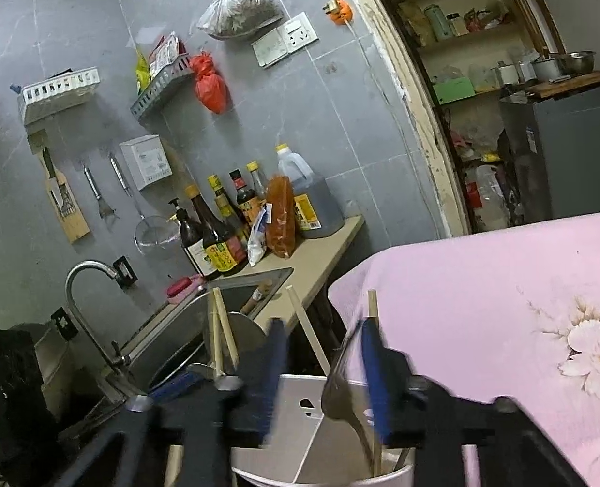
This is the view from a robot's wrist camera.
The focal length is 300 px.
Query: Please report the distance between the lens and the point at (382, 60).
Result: 55.7 cm
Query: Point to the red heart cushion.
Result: I can't tell, because I don't see any red heart cushion.
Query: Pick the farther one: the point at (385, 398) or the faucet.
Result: The faucet
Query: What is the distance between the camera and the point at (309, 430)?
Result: 21.0 cm
